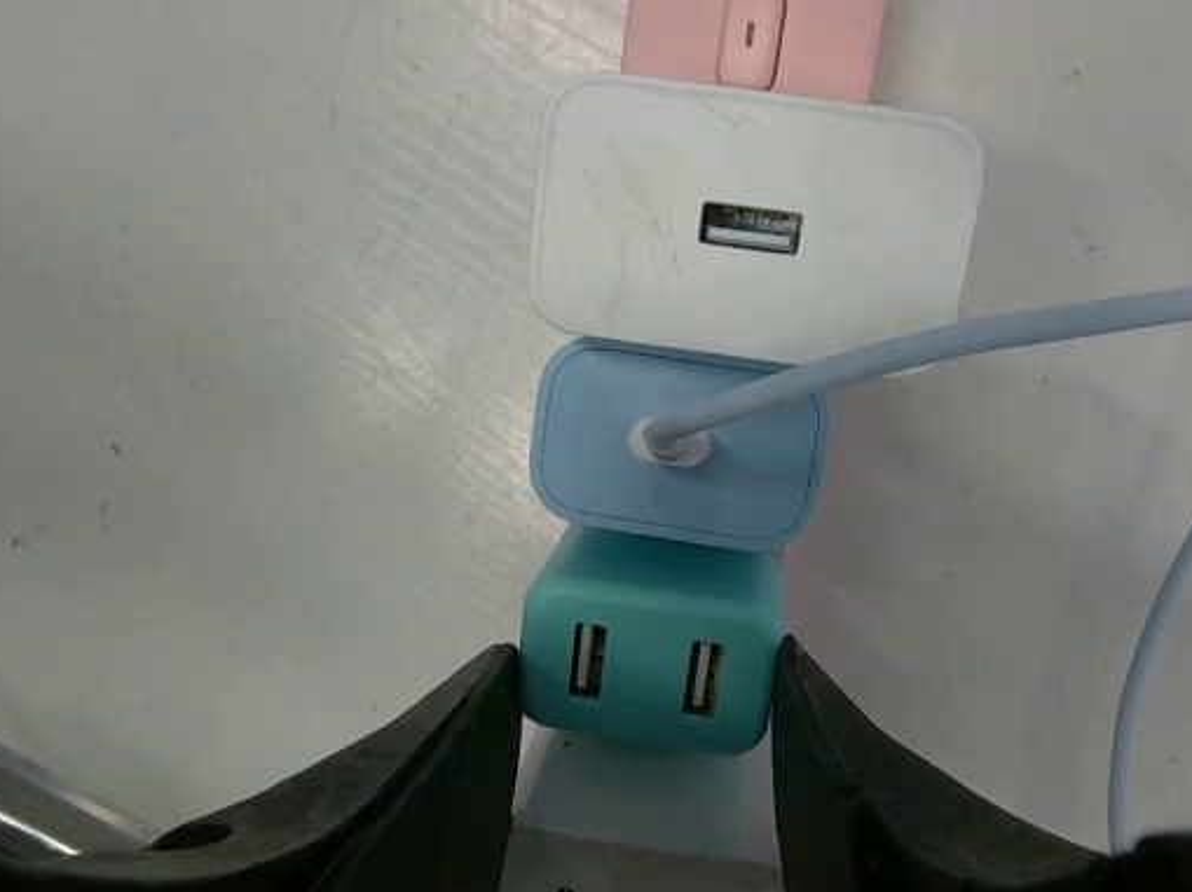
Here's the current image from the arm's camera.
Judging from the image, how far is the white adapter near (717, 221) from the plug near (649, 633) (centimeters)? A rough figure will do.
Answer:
6
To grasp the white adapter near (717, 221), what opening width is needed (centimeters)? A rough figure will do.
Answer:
3
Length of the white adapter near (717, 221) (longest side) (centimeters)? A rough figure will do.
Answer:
5
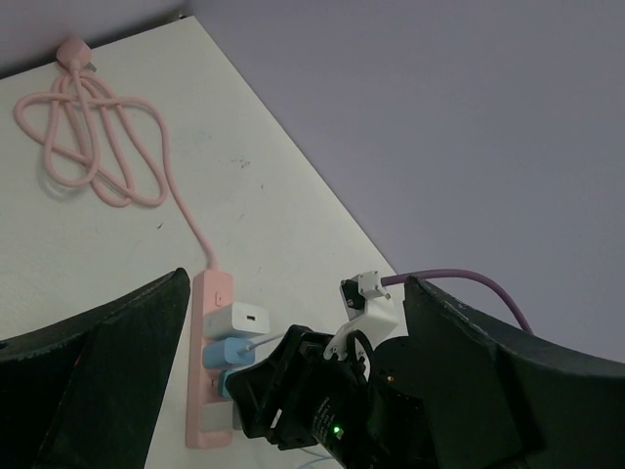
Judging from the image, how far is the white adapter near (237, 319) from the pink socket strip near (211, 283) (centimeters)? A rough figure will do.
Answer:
8
